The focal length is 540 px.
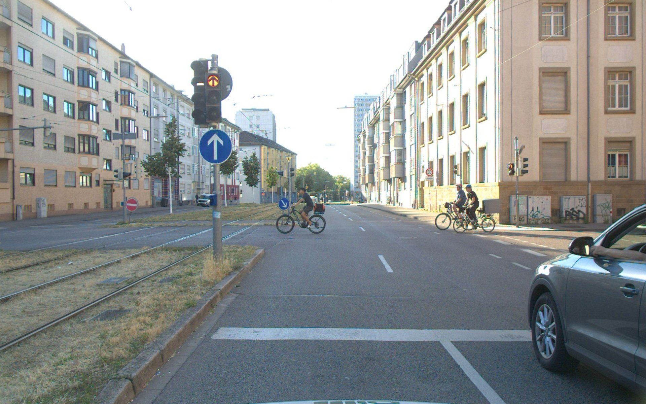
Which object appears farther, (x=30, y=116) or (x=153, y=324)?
(x=30, y=116)

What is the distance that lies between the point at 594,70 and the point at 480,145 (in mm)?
6673

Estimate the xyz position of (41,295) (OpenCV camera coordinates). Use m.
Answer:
(-4.30, 1.38, 8.14)

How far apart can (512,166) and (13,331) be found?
2314cm

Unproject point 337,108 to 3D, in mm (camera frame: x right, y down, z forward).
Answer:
(797, -7078, 44846)

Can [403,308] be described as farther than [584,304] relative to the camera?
Yes

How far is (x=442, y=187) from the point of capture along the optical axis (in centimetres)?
3891

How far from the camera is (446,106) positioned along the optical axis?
37.8 metres

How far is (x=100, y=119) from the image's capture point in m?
51.5

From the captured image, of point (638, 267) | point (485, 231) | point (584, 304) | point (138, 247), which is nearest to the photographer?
point (638, 267)

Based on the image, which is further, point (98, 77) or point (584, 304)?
point (98, 77)

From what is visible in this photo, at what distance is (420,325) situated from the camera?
653cm

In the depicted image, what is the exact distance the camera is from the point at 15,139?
118ft

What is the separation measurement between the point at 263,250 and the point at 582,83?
21.1 m

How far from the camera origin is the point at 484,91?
30.5 meters

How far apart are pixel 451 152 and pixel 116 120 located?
35572 mm

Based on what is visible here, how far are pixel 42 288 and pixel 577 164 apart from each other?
25702 mm

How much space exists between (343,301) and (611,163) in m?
24.7

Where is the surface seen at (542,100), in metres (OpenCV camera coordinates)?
(10.82, -4.71, 27.49)

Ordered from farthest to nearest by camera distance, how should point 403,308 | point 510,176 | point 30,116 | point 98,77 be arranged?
point 98,77, point 30,116, point 510,176, point 403,308

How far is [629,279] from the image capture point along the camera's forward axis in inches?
148

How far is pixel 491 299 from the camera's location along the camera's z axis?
8186mm

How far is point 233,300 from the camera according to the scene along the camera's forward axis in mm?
7694
